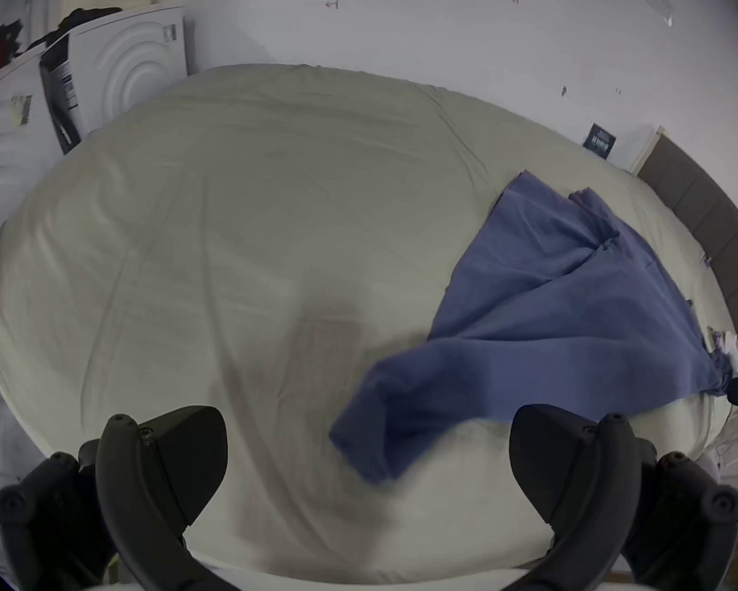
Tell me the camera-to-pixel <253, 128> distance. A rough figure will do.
34 centimeters

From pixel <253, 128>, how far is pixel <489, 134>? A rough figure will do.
47 centimeters

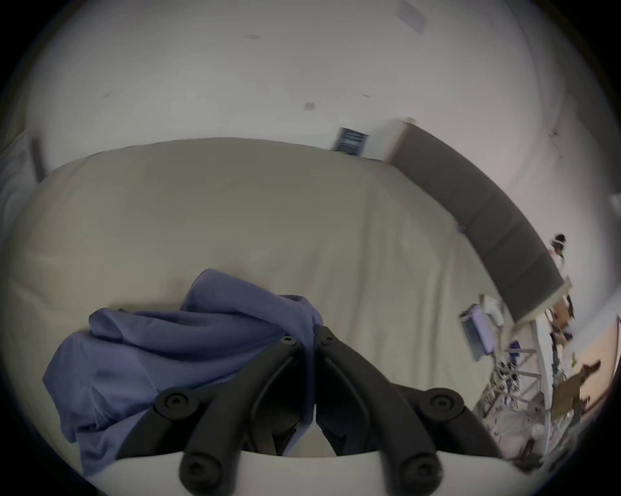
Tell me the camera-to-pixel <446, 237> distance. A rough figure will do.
63 centimeters

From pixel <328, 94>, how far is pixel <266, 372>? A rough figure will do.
106 centimeters

